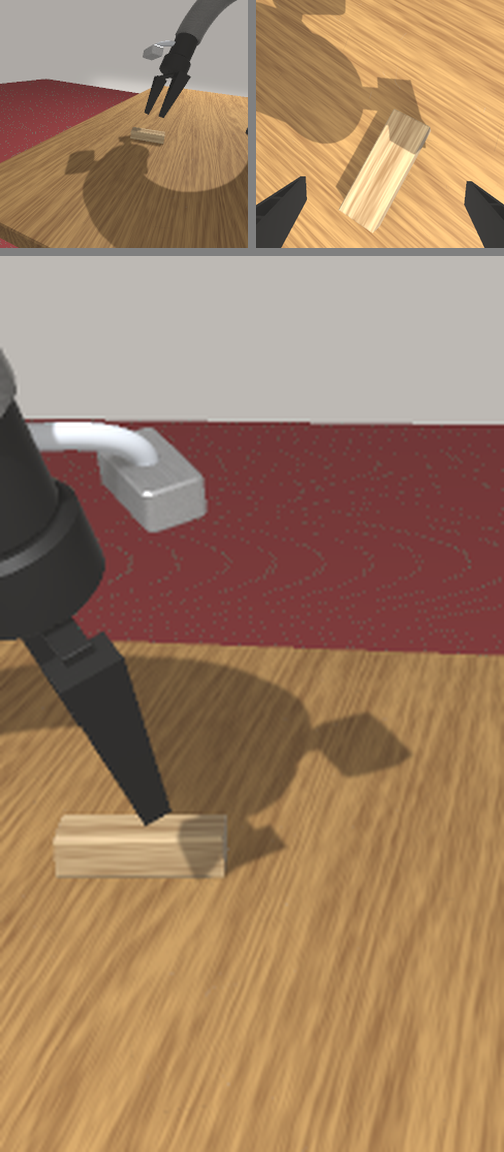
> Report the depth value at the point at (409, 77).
Roughly 9.5in.
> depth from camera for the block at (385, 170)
Roughly 8.1in.
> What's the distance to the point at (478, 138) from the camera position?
Roughly 8.5in.
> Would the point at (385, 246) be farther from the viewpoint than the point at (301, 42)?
No.
